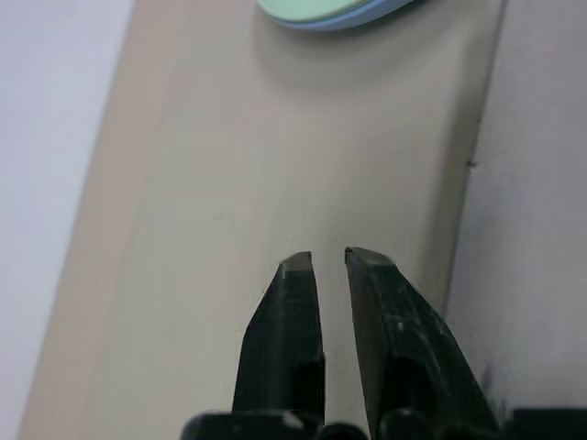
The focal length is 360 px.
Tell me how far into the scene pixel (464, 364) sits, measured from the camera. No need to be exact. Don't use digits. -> Six centimetres.
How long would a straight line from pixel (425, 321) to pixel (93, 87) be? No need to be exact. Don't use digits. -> Fifty-two centimetres.
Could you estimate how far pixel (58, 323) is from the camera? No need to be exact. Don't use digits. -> Forty-four centimetres.
